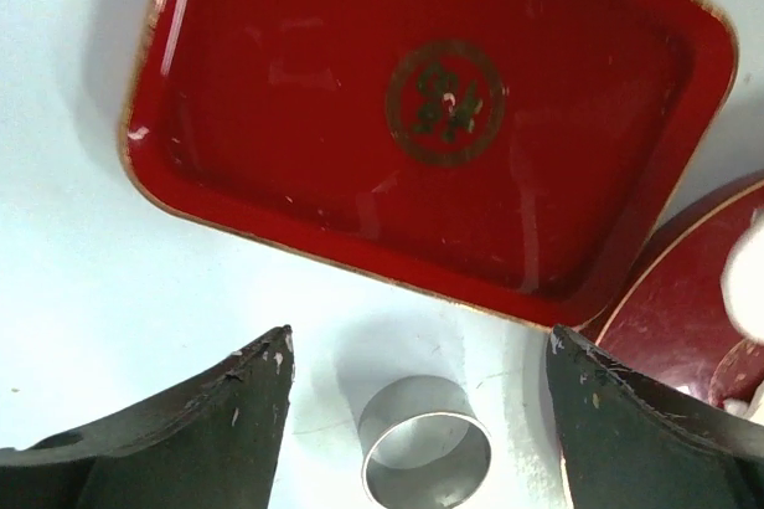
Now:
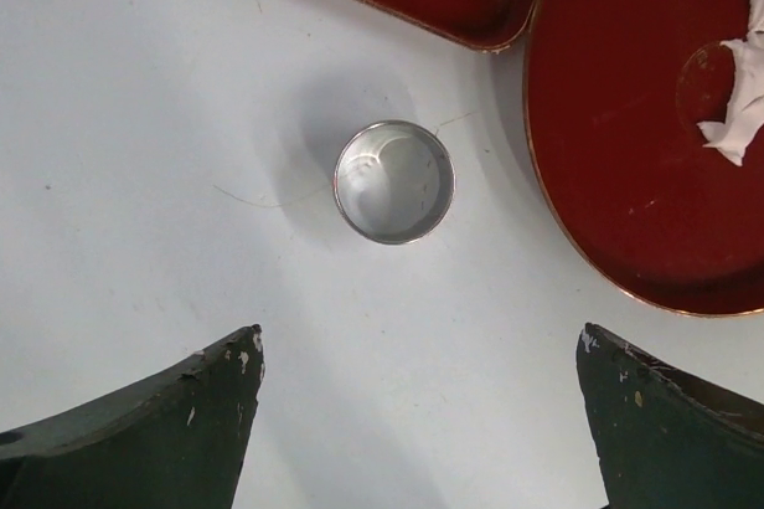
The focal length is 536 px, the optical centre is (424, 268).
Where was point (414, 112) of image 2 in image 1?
[461, 364]
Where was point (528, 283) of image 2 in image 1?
out of view
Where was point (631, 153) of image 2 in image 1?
hidden
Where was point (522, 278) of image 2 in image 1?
out of view
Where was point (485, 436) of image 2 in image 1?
out of view
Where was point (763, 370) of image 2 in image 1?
out of view
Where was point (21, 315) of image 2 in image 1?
out of view
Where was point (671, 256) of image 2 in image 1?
hidden
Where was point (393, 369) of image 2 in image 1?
out of view
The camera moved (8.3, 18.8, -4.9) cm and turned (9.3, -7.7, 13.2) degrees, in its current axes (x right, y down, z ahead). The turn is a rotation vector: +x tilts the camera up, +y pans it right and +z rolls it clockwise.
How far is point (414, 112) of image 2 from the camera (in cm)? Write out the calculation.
Match in image 1: (461, 364)
Lens distortion: small
Corrected for the turn = (461, 364) rotated by (-9.3, 7.7, -13.2) degrees = (570, 439)
Disparity in y = 439 − 112 = 327 px
Pixels from centre = 439 − 268 = 171 px
Depth = (focal length × move down − pixels from centre × move ahead) ÷ disparity = (536 × 18.8 − 171 × (-4.9)) ÷ 327 = (10076.8 − (-837.9)) ÷ 327 = 10914.7 ÷ 327 = 33.4 cm
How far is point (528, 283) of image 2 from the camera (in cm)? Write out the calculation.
Match in image 1: out of view, so can't triangulate
Estimated depth ≈ 36.6 cm
